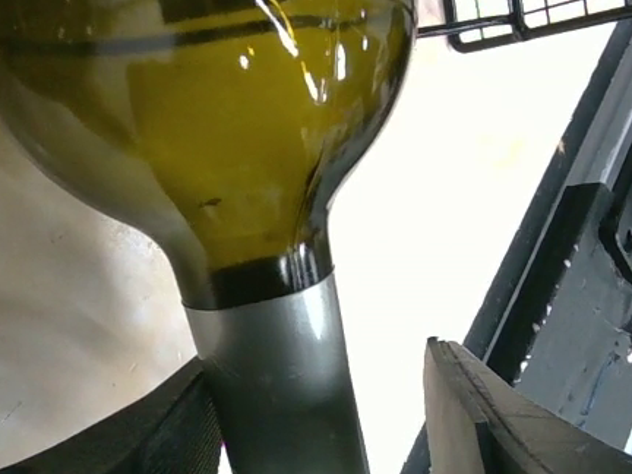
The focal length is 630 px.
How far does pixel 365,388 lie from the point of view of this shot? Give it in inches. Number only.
8.4

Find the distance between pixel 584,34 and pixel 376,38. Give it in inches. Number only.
9.3

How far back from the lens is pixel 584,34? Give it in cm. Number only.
29.5

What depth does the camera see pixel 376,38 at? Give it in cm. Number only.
9.9

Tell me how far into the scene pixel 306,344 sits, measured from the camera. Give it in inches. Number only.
4.3

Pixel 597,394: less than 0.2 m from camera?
nope

